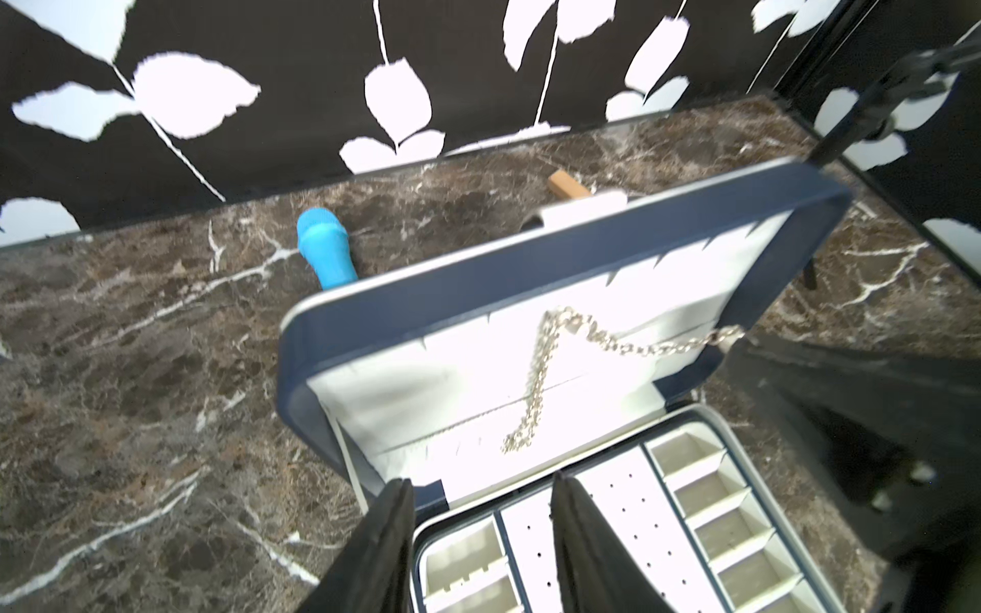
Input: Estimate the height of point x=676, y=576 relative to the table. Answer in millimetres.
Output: 70 millimetres
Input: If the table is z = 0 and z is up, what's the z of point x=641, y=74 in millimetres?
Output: 51 millimetres
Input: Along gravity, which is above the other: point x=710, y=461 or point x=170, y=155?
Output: Point x=710, y=461
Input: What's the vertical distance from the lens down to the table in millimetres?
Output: 320 millimetres
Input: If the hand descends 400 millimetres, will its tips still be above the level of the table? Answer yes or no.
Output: No
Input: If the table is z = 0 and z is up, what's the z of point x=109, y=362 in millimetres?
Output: 0 millimetres
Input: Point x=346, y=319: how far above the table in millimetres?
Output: 222 millimetres
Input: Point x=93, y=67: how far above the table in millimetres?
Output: 137 millimetres
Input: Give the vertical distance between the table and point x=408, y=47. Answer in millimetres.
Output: 119 millimetres
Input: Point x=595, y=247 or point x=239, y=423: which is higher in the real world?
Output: Point x=595, y=247
